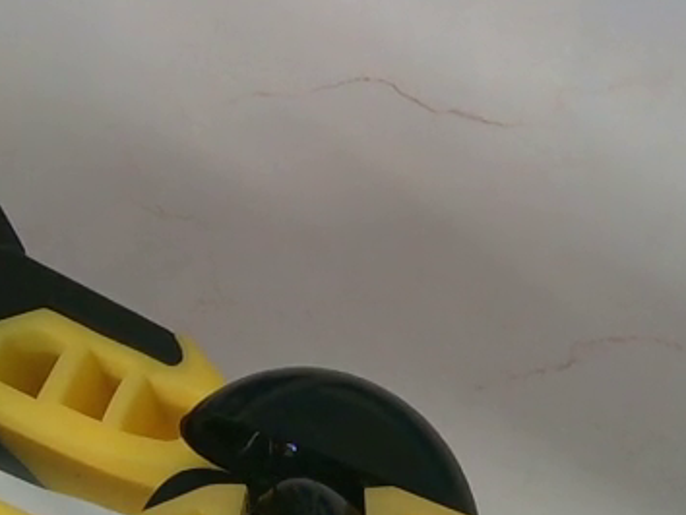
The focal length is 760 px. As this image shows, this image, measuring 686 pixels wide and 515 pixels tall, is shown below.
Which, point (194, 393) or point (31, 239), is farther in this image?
point (31, 239)

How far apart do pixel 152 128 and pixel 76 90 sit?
54 mm

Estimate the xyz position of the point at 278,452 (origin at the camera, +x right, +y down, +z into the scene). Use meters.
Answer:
(-0.010, 0.029, 0.114)

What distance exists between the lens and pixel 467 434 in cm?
27.3

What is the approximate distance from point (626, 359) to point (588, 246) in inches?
1.83

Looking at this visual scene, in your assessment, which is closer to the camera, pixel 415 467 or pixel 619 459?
pixel 415 467

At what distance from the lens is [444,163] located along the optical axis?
1.069 feet

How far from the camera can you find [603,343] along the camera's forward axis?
0.281m

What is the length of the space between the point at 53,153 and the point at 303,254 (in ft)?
0.465

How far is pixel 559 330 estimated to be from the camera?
28.6 cm

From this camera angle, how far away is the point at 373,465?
111 millimetres

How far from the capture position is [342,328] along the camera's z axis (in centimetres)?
29.9

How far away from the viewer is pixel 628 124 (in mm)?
320

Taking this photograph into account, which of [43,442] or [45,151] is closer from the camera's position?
[43,442]

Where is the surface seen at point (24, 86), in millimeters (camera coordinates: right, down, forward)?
(-166, -90, 386)

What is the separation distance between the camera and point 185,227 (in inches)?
13.04

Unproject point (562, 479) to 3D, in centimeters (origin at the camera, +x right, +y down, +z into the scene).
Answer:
(7.4, 7.5, 26.2)

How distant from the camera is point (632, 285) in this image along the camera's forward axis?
0.289m

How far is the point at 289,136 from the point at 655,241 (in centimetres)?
15.9

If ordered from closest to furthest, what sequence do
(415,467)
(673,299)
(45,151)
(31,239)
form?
(415,467) < (673,299) < (31,239) < (45,151)

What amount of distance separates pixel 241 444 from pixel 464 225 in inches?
8.30

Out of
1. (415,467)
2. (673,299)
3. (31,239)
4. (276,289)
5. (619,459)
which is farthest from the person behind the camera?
(31,239)

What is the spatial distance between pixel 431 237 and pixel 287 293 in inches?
2.45
